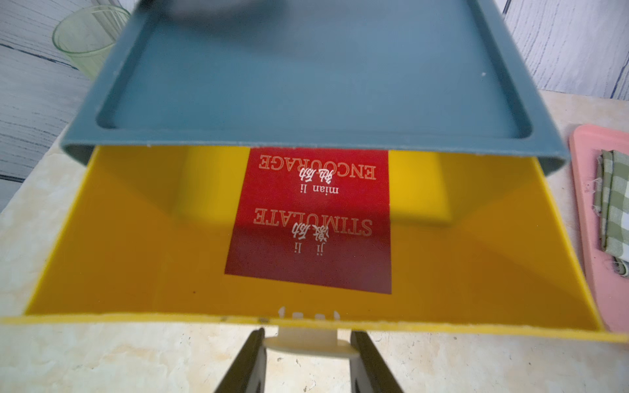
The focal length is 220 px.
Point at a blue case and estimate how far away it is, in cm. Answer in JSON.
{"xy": [344, 74], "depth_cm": 10.1}
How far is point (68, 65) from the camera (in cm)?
40.0
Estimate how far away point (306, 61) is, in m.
0.104
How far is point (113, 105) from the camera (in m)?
0.092
